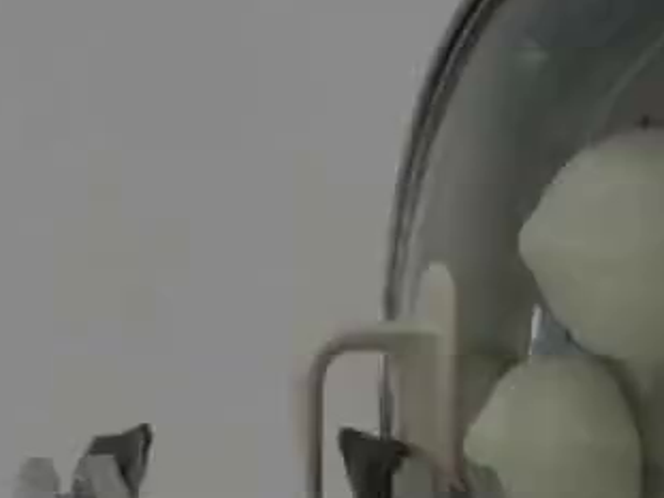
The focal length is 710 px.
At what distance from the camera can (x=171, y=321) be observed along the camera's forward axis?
51.1cm

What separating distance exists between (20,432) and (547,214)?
41.3 cm

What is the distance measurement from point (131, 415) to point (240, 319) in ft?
0.355

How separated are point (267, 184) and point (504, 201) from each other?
0.261 m

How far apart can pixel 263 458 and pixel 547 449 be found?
28.7 centimetres

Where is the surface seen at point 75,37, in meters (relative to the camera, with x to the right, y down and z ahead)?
(-0.184, -0.152, 0.488)

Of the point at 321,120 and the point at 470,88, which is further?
the point at 321,120

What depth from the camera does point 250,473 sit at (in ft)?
1.705

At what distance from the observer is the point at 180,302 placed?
1.680 ft

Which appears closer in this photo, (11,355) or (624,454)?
(624,454)

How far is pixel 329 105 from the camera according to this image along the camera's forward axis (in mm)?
529

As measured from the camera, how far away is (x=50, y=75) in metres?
0.486

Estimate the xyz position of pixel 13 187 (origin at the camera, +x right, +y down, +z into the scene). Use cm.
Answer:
(-23.2, -4.6, 48.6)

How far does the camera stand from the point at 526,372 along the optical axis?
0.298 m

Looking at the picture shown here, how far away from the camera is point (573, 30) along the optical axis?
0.235 metres

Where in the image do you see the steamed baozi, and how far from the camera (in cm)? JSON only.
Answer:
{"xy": [643, 246], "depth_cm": 22.8}

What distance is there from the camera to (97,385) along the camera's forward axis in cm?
50.0

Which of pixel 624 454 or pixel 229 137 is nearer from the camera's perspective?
pixel 624 454
